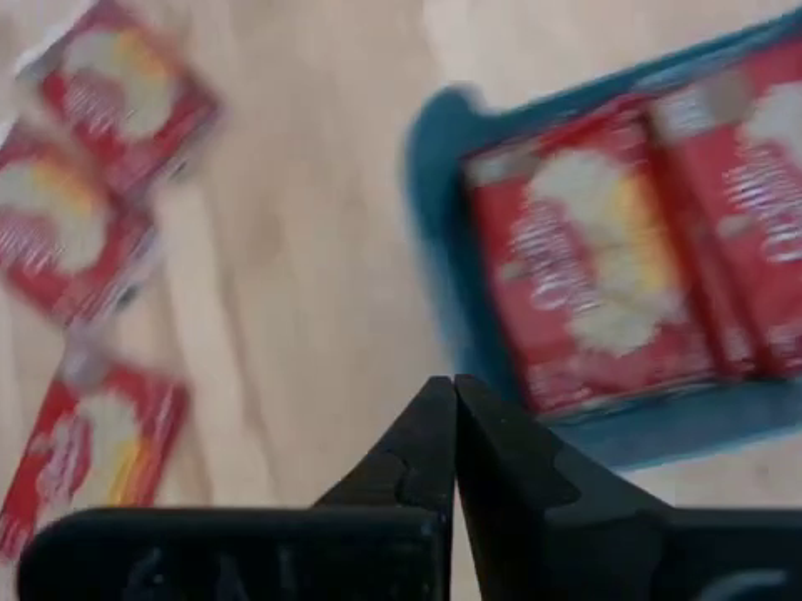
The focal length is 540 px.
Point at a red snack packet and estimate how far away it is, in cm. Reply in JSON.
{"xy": [111, 82], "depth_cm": 42.0}
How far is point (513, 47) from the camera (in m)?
0.375
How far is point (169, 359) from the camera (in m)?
0.385
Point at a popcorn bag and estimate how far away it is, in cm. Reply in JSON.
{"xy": [35, 219], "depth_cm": 40.9}
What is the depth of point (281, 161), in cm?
39.4
